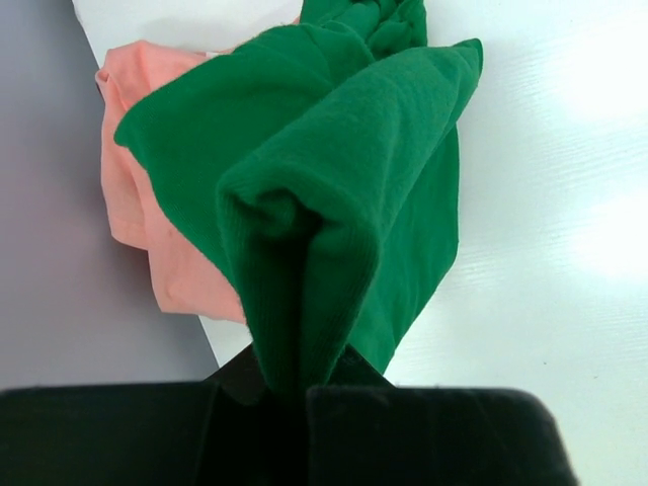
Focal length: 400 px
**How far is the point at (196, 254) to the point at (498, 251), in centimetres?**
roughly 25.8 cm

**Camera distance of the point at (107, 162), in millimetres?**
Depth: 331 mm.

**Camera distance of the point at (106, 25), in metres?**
Roughly 0.344 m from the viewpoint.

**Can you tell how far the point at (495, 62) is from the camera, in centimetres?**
I'd estimate 28.5 cm.

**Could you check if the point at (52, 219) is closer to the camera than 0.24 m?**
no

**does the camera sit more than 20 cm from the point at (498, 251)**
yes

